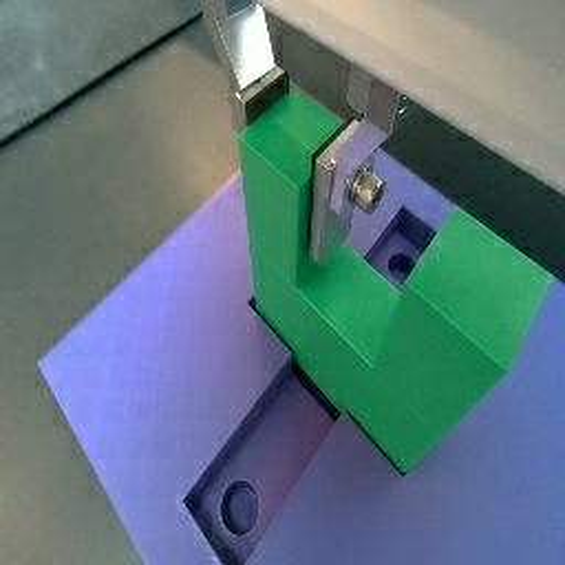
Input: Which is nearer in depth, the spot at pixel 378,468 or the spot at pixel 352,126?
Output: the spot at pixel 352,126
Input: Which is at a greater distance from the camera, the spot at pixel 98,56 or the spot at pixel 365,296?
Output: the spot at pixel 98,56
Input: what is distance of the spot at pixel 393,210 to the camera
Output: 0.224 m
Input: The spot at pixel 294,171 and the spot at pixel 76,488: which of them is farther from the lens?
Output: the spot at pixel 76,488
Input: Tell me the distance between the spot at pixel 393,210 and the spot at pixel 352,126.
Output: 0.119 m
